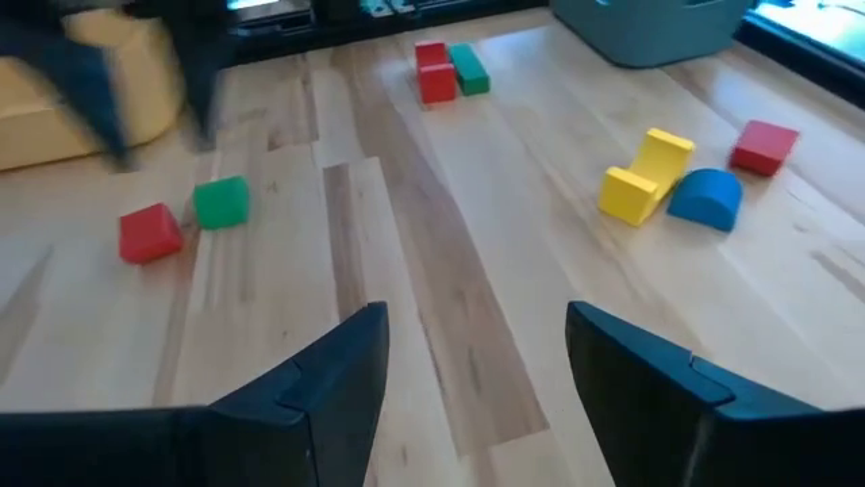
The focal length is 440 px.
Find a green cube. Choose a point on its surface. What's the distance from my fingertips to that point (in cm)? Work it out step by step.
Where the fingertips would meet: at (483, 319), depth ~ 10.9 cm
Green cube: at (220, 196), depth ~ 30.0 cm
Ahead = object depth - fingertip depth = 30.0 - 10.9 = 19.1 cm
Right of the fingertips ~ -16.1 cm
Down from the fingertips ~ -5.1 cm
Total distance = sqrt(ahead**2 + right**2 + down**2) = sqrt(19.1**2 + (-16.1)**2 + (-5.1)**2) = 25.5 cm
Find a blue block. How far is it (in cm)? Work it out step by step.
Pixel: (707, 195)
Edge pixels: (699, 222), (715, 169)
Span in pixels = sqrt((715 - 699)**2 + (222 - 169)**2) = 55 px
Real span ~ 3.4 cm
Depth = focal length * real span / span in pixels = 440 * 3.4 / 55 = 27.2 cm
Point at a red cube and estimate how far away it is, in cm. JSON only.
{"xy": [152, 238], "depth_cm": 27.4}
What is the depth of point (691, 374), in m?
0.068
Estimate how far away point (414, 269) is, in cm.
26.4
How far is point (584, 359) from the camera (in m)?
0.094
